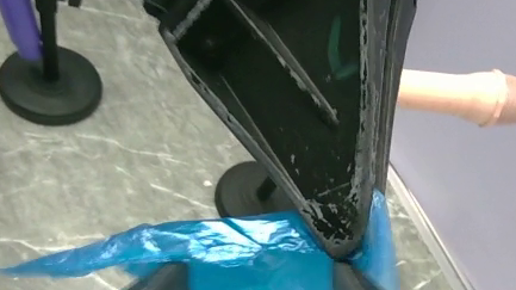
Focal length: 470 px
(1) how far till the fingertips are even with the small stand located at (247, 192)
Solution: 30 cm
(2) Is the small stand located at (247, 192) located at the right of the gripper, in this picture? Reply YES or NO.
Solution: NO
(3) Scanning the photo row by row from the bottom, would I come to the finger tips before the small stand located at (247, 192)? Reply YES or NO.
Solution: YES
